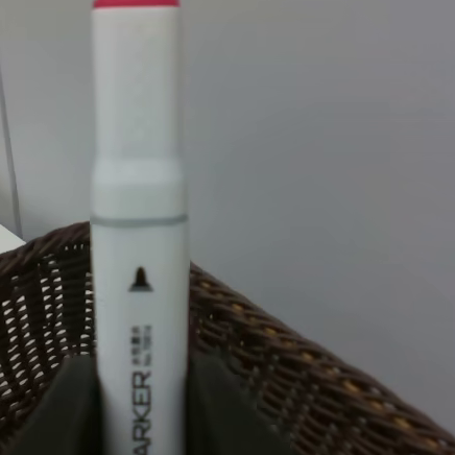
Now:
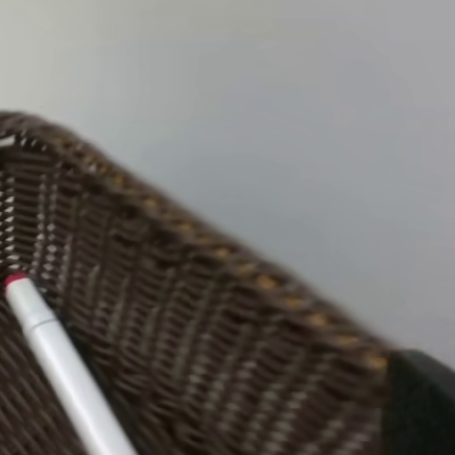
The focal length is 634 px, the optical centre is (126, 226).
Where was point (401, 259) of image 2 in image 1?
out of view
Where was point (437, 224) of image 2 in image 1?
out of view
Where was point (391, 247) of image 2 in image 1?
out of view
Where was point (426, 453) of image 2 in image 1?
on the gripper
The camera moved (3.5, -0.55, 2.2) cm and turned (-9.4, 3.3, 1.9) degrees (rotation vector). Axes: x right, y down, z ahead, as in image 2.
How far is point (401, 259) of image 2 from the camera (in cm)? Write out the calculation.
Match in image 1: out of view, so can't triangulate
Depth ≈ 33.5 cm
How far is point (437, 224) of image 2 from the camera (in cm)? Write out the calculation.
Match in image 1: out of view, so can't triangulate
Depth ≈ 31.0 cm
